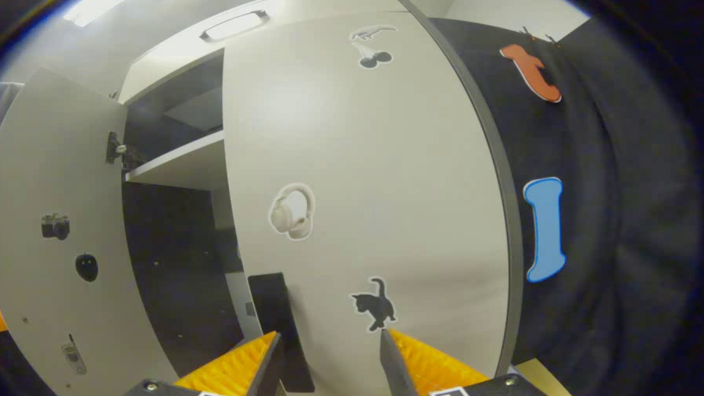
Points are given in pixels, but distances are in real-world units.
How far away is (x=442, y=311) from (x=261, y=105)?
277mm

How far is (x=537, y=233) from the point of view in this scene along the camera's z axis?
1.585 ft

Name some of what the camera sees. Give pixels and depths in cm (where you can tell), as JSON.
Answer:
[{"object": "shoe cabinet", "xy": [170, 170], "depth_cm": 32.1}, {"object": "pale cabinet", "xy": [265, 5]}]

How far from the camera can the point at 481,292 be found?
193 mm

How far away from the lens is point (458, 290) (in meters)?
0.195

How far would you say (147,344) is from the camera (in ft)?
0.694

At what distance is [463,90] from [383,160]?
4.85 inches

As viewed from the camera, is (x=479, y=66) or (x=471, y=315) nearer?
(x=471, y=315)

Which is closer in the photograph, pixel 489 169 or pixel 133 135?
pixel 489 169

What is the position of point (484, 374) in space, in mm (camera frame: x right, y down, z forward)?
(156, 211, 184)

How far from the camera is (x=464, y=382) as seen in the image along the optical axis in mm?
69

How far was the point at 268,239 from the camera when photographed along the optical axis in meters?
0.206

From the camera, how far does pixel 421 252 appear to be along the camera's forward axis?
0.200 metres

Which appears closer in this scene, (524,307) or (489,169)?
(489,169)

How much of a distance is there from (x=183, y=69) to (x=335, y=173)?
0.312m

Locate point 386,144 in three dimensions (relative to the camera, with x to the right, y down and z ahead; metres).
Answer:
(0.030, -0.052, 0.210)

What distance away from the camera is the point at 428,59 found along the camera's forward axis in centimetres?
22.1

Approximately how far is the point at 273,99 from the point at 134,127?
31.1 centimetres
